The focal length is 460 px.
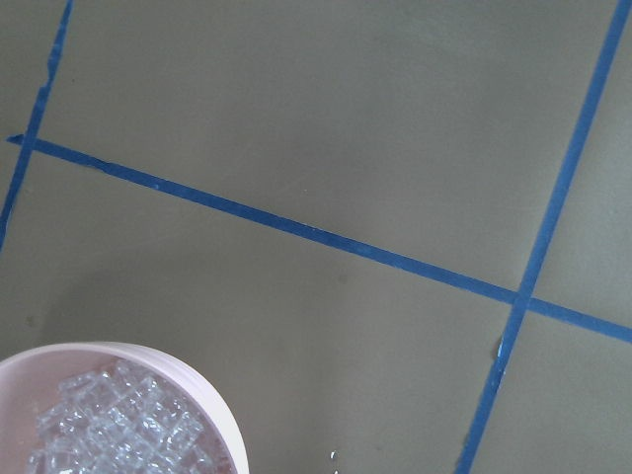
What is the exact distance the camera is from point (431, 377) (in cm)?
34.2

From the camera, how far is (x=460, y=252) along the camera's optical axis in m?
0.34

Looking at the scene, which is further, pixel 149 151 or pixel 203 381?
pixel 149 151

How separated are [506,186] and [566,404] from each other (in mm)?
167

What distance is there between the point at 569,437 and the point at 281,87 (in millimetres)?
338

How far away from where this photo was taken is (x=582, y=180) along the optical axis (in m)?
0.33

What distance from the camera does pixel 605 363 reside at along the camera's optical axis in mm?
332

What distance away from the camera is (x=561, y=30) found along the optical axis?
332 millimetres

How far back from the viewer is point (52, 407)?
1.080ft

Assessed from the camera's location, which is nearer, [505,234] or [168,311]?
[505,234]

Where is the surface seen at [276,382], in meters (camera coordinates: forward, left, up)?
(0.352, 0.032, -0.114)

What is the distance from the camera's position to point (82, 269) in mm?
364

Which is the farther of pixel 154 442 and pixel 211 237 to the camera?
pixel 211 237

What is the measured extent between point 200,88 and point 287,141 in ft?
0.26

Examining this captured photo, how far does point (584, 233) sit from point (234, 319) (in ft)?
0.88

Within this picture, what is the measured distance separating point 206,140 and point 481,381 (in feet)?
0.91

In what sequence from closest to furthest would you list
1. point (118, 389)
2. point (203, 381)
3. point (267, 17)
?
1. point (203, 381)
2. point (118, 389)
3. point (267, 17)

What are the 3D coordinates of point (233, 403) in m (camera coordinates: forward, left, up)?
(0.355, 0.065, -0.131)

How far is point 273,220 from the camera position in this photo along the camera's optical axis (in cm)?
35.1

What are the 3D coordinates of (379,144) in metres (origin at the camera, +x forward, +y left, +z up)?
(0.344, -0.047, 0.068)

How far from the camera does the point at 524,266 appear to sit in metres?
0.34

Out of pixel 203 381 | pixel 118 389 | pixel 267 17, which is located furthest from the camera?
pixel 267 17

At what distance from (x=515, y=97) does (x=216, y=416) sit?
298mm
